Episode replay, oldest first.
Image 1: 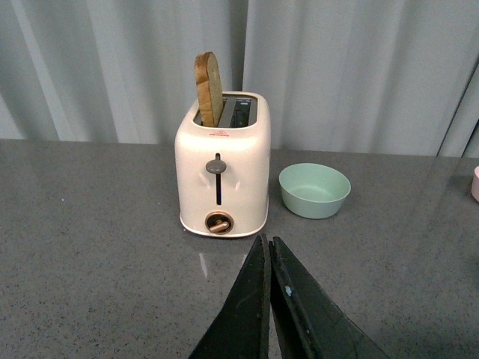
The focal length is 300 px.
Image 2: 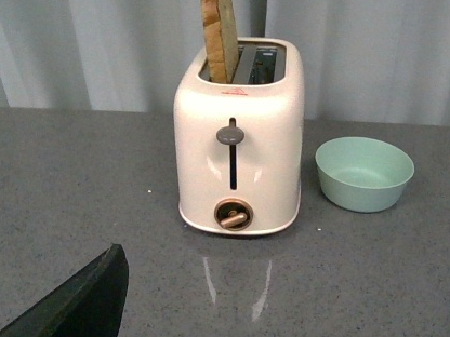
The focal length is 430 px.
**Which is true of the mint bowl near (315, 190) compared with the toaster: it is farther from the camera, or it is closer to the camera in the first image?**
Farther

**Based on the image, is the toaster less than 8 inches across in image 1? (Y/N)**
Y

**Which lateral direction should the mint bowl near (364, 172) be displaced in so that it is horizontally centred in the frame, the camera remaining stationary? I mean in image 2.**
Left

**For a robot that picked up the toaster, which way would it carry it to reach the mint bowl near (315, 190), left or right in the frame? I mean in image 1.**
Right

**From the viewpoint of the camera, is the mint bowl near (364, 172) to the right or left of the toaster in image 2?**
Right

